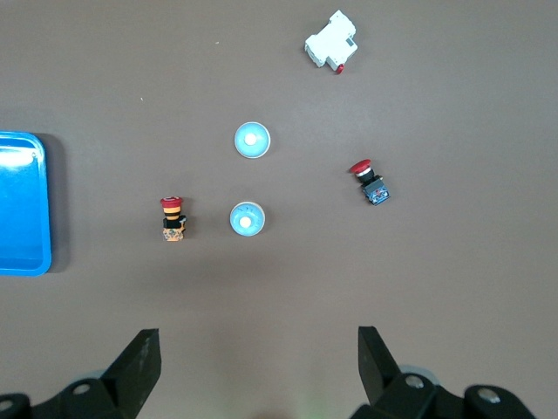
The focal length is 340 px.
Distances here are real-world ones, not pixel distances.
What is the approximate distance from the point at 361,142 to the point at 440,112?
0.491 feet

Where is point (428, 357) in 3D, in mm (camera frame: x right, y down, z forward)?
(296, 294, 671)

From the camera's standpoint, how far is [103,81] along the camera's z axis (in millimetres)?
600

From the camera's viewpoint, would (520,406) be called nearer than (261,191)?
Yes

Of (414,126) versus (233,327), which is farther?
(233,327)

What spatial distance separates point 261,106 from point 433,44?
31.8 cm

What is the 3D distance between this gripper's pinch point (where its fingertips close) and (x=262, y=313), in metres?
0.520

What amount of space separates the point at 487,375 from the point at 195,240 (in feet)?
2.111

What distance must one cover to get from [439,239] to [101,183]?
0.644 metres

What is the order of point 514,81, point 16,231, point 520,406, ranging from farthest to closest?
point 16,231 > point 514,81 > point 520,406

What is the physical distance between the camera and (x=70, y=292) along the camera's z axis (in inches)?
26.12

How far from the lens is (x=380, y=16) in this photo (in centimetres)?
57.5

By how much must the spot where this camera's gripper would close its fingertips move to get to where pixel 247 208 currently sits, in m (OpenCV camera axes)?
(-0.049, -0.065, 0.432)

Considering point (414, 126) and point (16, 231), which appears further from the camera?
point (16, 231)

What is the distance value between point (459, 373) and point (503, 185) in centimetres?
38.2

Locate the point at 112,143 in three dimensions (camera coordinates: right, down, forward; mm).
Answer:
(-310, -124, 616)

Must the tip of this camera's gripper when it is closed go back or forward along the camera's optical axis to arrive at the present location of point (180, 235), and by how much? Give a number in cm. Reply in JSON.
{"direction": "forward", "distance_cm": 45.1}

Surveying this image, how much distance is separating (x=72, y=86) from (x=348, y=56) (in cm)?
48.9

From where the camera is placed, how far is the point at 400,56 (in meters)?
0.584

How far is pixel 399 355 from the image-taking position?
672 millimetres

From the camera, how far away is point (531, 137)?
23.67 inches

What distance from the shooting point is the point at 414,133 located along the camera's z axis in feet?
1.983

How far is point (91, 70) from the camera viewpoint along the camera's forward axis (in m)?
0.597

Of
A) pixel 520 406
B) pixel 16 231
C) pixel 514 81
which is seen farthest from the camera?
pixel 16 231

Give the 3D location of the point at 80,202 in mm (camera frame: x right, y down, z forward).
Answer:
(-379, -17, 634)

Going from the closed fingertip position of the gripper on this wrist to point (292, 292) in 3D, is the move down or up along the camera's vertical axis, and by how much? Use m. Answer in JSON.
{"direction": "down", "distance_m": 0.099}

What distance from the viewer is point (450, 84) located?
59.0 centimetres
